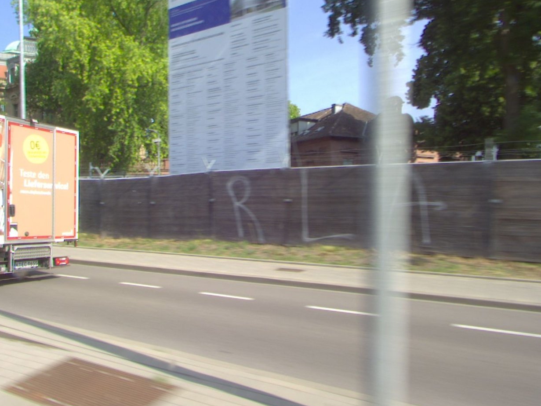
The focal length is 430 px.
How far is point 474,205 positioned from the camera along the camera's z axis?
993 cm

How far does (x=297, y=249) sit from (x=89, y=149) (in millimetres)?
5655

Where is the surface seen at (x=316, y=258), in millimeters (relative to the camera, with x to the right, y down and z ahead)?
(1078, 1280, 10371)

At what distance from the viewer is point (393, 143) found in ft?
7.90

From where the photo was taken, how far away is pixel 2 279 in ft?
27.0

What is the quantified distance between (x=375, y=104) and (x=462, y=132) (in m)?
31.7

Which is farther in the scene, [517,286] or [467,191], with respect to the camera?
[467,191]

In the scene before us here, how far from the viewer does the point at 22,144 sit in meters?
7.29

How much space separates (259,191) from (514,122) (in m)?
9.92

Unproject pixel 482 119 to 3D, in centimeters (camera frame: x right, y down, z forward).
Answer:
(1385, -524, 2969)

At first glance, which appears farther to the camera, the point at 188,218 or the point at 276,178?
the point at 188,218

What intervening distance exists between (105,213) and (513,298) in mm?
12817

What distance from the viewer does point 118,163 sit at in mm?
30833

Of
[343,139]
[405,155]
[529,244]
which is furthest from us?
[343,139]

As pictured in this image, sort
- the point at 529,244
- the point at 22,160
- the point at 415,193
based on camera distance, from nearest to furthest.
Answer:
the point at 22,160
the point at 529,244
the point at 415,193

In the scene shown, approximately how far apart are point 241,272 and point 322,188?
138 inches

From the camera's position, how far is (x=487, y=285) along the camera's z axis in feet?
26.1

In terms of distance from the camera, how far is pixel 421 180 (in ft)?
34.4

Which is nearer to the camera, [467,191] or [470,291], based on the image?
[470,291]

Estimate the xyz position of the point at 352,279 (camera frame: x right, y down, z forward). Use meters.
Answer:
(1.57, 1.42, 8.50)

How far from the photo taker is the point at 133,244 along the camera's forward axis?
13415mm

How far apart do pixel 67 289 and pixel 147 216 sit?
7.13 m

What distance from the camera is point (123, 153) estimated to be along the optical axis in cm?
3092
